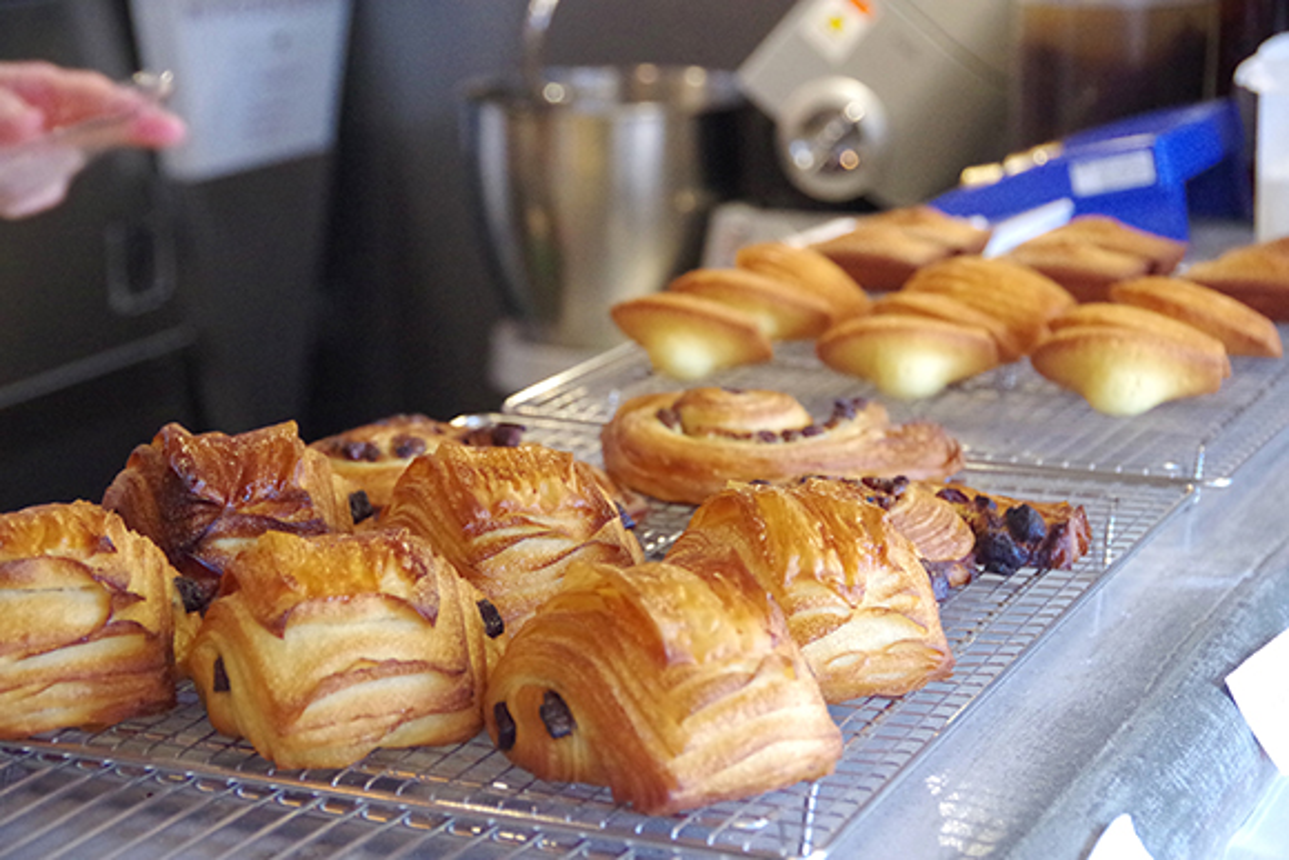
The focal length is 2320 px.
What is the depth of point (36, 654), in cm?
67.6
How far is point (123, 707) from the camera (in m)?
0.685
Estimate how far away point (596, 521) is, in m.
0.725
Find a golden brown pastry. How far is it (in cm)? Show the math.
Position in the image: (658, 692)
Edge pixels: (498, 670), (836, 727)
Span in pixels = √((836 - 498)² + (727 - 670)²) = 343 px
Actual span ≈ 9.5 cm
Distance = focal length · actual span / span in pixels = 2320 · 9.5 / 343 = 64.3 cm
